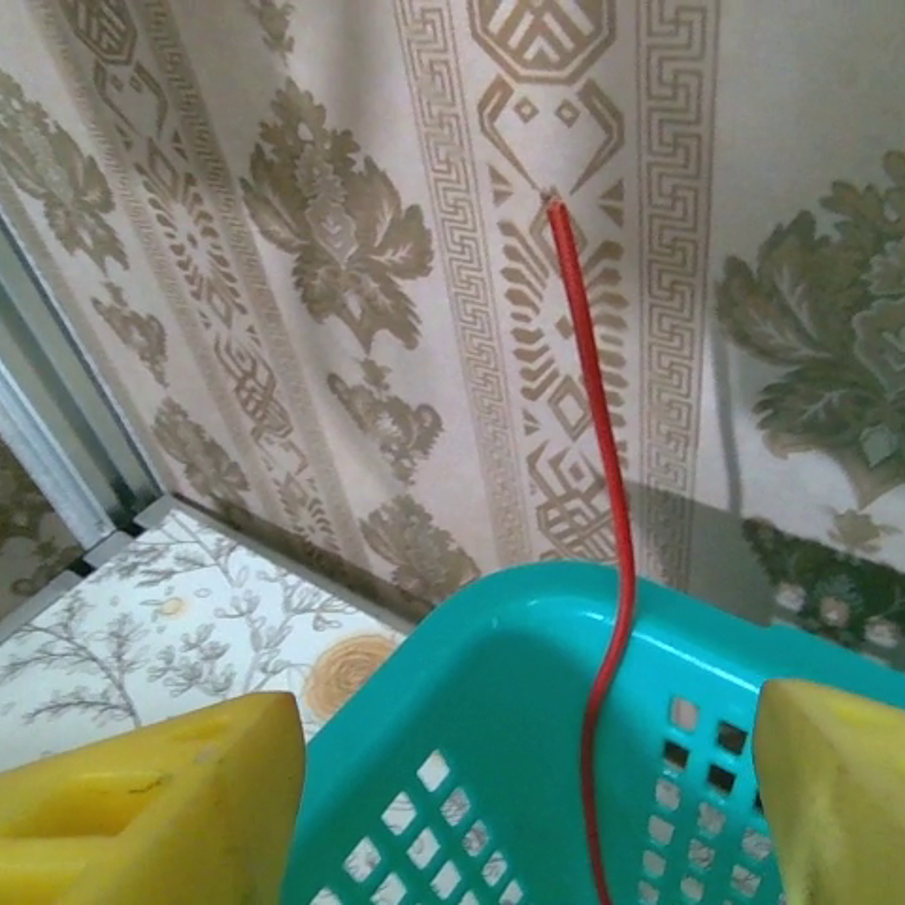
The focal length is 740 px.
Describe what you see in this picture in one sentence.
A red cord hangs over the rim of a teal basket between my two yellow gripper fingers, with patterned beige fabric or wallpaper behind it.

How far sideways must you move the gripper to be aligned with the teal basket at pixel x=470, y=651? [cm]
Left by 1.1cm

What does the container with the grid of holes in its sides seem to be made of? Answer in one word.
Plastic

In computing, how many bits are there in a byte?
Eight bits

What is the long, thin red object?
It is a red cord, which looks like a piece of string or cable.

